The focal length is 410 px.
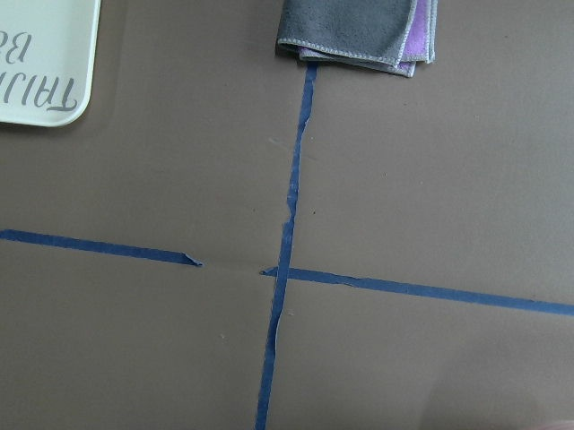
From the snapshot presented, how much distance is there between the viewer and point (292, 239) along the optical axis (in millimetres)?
379

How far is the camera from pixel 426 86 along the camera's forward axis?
1.253ft

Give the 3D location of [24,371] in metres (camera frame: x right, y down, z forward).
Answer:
(-0.239, 0.143, 0.375)

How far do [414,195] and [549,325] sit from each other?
17.1cm

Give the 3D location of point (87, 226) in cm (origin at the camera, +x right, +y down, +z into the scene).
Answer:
(-18.3, 1.1, 37.7)

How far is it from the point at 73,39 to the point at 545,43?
0.436 metres

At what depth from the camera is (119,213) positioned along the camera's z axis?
0.378m

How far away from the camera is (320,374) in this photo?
1.236 feet

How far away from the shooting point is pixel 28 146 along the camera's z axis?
14.89 inches

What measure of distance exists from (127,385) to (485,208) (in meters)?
0.364

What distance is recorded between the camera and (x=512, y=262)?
38.0 cm

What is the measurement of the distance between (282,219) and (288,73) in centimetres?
13.5

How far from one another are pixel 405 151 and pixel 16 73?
364 millimetres

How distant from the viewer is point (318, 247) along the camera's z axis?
0.379 metres

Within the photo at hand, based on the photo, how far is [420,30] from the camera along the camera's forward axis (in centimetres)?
37.4

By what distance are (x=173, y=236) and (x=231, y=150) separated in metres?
0.095

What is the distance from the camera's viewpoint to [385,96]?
0.382 meters

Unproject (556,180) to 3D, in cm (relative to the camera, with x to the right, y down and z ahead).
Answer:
(24.7, -3.1, 38.1)
